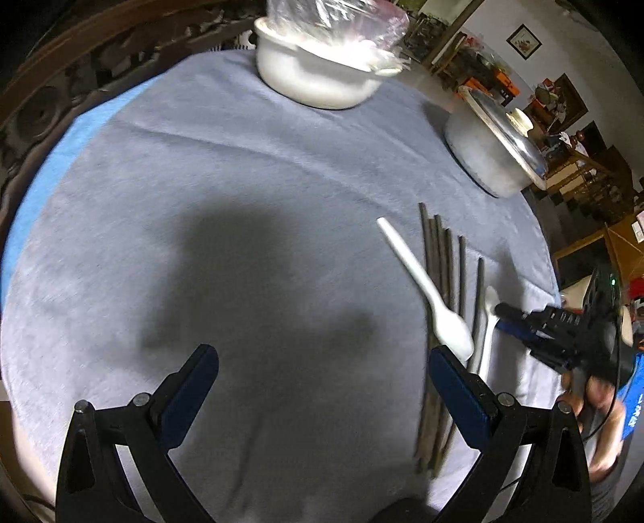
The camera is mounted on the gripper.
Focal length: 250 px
how far between pixel [240, 169] and pixel [383, 257]
Options: 12.5 cm | 48.6 cm | 24.6 cm
=> 12.5 cm
Guess how far pixel [226, 425] is from the lens.
Options: 10.9 cm | 17.4 cm
=> 10.9 cm
How far is pixel [150, 216] located from pixel [226, 425]?
Options: 28.6 cm | 41.9 cm | 13.4 cm | 19.6 cm
=> 13.4 cm
Pixel [240, 169] further away than pixel [238, 332]?
Options: Yes | No
=> Yes
Which one's further back, pixel [341, 433] or pixel [383, 257]?
Options: pixel [383, 257] | pixel [341, 433]
=> pixel [383, 257]
what is distance of pixel [347, 311] to the camera
Options: 15.6 cm | 23.4 cm
=> 15.6 cm
At what distance from the camera does pixel [150, 216] appear?
Options: 6.5 cm | 24.9 cm | 12.7 cm | 48.7 cm
=> 12.7 cm
Estimate, in the real 3D scene, the distance from pixel [341, 433] to pixel [238, 332].
Options: 6.0 cm | 8.8 cm | 4.1 cm | 2.8 cm
=> 8.8 cm
